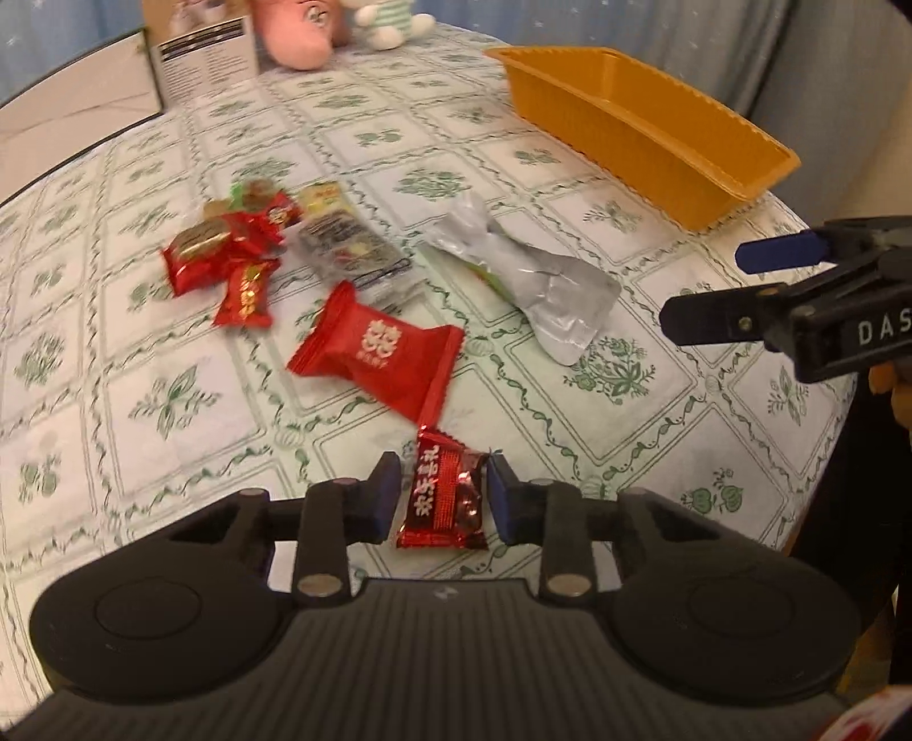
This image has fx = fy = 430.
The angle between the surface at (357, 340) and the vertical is 72°.
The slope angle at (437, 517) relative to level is 11°.
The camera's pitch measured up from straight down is 32°.
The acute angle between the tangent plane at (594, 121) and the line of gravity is 21°.
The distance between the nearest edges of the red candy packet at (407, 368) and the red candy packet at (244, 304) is 35 millimetres.
